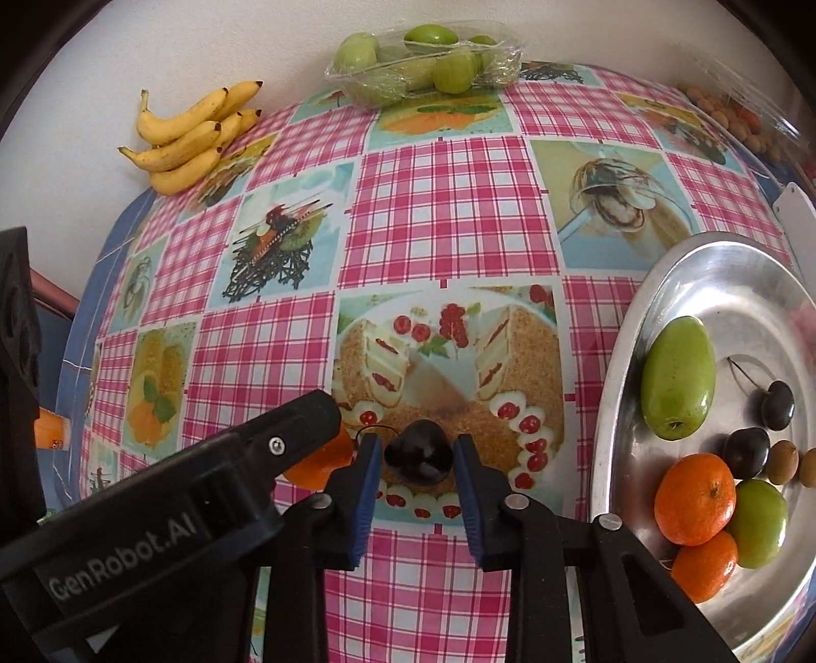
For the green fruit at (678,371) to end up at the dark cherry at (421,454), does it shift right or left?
left
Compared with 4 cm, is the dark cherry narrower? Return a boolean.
true
